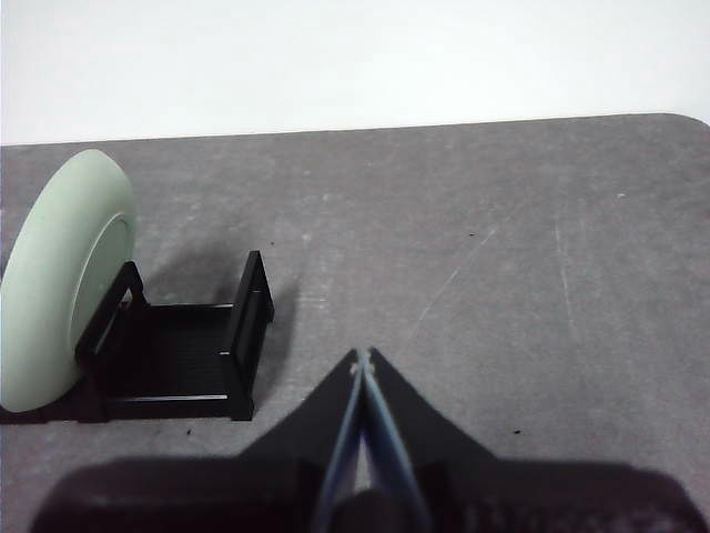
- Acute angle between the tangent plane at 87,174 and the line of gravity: 30 deg
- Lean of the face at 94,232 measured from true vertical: 10 deg
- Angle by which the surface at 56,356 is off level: 69 deg
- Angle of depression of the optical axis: 40 deg
